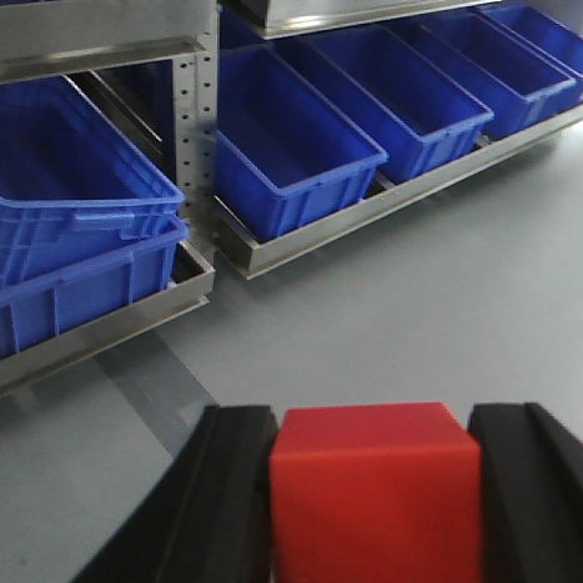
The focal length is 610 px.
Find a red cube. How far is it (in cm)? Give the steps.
Location: (376, 483)
Edges: (271, 502), (479, 500)
Size in the image = sqrt((479 - 271)^2 + (502 - 500)^2) = 208 px
Real size: about 3.2 cm
Depth = focal length * real size / size in the image = 610 * 3.2 / 208 = 9.4 cm
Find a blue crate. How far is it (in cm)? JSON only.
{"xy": [21, 315], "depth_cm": 97.3}
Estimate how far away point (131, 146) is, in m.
1.124
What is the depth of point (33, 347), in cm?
102.9
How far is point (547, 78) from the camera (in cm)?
214.5
